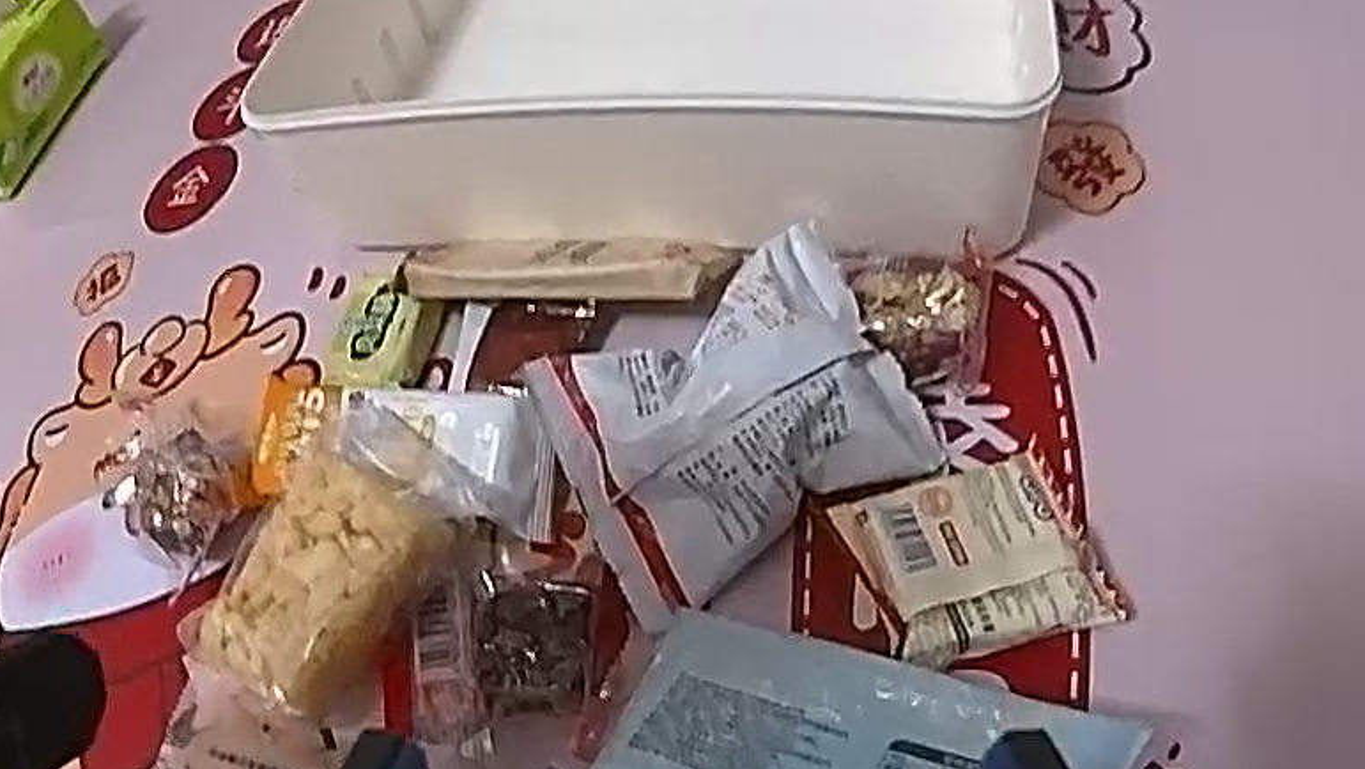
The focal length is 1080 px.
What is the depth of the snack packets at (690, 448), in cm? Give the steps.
Physical span ≈ 10.5 cm
Edge pixels: (584, 508), (875, 347)
Span in pixels = √((875 - 584)² + (508 - 347)²) = 333 px
Distance from the camera = focal length · physical span / span in pixels = 1080 · 10.5 / 333 = 34.1 cm
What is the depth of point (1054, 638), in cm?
31.9
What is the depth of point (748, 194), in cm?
37.8
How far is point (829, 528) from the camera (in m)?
0.349
